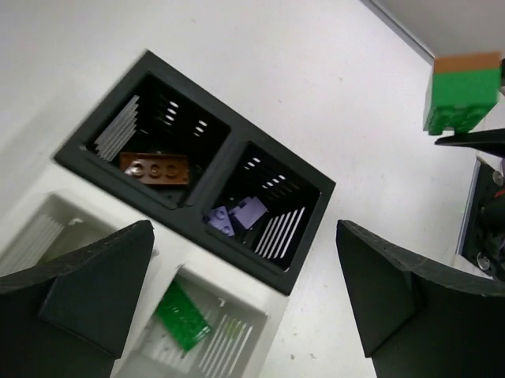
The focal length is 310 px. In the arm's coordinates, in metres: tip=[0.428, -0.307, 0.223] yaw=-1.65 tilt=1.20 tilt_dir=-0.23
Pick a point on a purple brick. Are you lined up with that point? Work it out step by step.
Purple brick: at (253, 209)
Going straight down, the gripper lands at: (208, 244)
Offset right in the image ≈ 0.061 m
Offset up in the image ≈ 0.047 m
Image right, in the arm's axes = (cos(yaw), sin(yaw)) = (cos(-1.65), sin(-1.65)) = (-0.079, -0.997)
Image up, in the arm's axes = (-sin(yaw), cos(yaw)) = (0.997, -0.079)
Move = offset right × image right + offset up × image up = 0.061 × (-0.079, -0.997) + 0.047 × (0.997, -0.079) = (0.042, -0.065) m
Target = tip + move = (0.428, -0.307) + (0.042, -0.065) = (0.470, -0.372) m
Distance to move = √(0.042² + (-0.065)²) = 0.077 m
Lined up (within 0.02 m)? 0.077 ≥ 0.02, so no
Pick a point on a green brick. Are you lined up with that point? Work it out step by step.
Green brick: at (460, 98)
Going straight down, the gripper lands at: (208, 244)
Offset right in the image ≈ 0.115 m
Offset up in the image ≈ 0.073 m
Image right, in the arm's axes = (cos(yaw), sin(yaw)) = (cos(-1.65), sin(-1.65)) = (-0.079, -0.997)
Image up, in the arm's axes = (-sin(yaw), cos(yaw)) = (0.997, -0.079)
Move = offset right × image right + offset up × image up = 0.115 × (-0.079, -0.997) + 0.073 × (0.997, -0.079) = (0.064, -0.120) m
Target = tip + move = (0.428, -0.307) + (0.064, -0.120) = (0.492, -0.427) m
Distance to move = √(0.064² + (-0.120)²) = 0.136 m
Lined up (within 0.02 m)? 0.136 ≥ 0.02, so no
